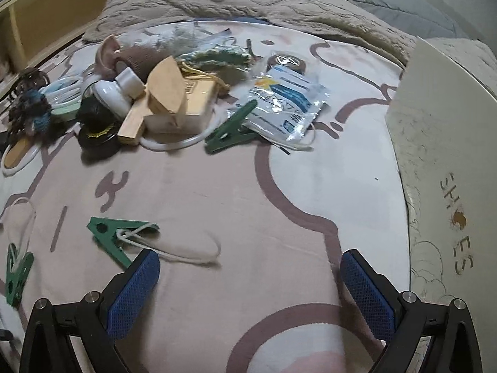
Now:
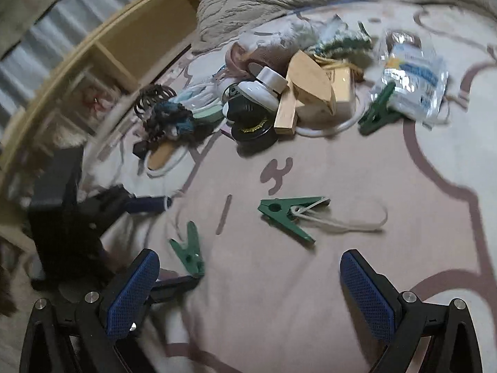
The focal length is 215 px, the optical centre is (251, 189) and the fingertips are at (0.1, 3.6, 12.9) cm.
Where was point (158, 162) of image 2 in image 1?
[12, 159]
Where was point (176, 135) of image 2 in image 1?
[33, 131]
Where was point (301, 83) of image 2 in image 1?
[156, 90]
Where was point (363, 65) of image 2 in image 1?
[233, 81]
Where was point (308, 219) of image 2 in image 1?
[134, 244]
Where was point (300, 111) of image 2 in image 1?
[149, 120]
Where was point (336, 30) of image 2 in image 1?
[218, 43]
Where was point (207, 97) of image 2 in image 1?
[73, 92]
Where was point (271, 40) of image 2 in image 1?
[149, 40]
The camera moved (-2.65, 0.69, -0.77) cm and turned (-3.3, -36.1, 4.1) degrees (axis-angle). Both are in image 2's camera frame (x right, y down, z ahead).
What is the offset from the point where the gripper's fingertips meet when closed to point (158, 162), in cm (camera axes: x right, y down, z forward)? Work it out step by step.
Same point in image 1: (12, 159)
Lens distortion: too large to triangulate
Depth by eye ~ 28.1 cm
Right of the camera ~ -13.1 cm
Down from the camera ~ -3.8 cm
From the fingertips = (right, down, depth) - fingertips = (-13.1, -3.8, 28.1) - (0.1, 3.6, 12.9) = (-13.2, -7.4, 15.2) cm
Would closing now pinch that exact spot? no
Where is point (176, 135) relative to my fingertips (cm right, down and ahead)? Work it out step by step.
Same point in image 1: (33, 131)
Lens distortion: too large to triangulate
Depth by eye ~ 26.8 cm
Right of the camera ~ -9.9 cm
Down from the camera ~ -7.2 cm
From the fingertips = (right, down, depth) - fingertips = (-9.9, -7.2, 26.8) - (0.1, 3.6, 12.9) = (-10.0, -10.8, 13.9) cm
Would closing now pinch that exact spot? no
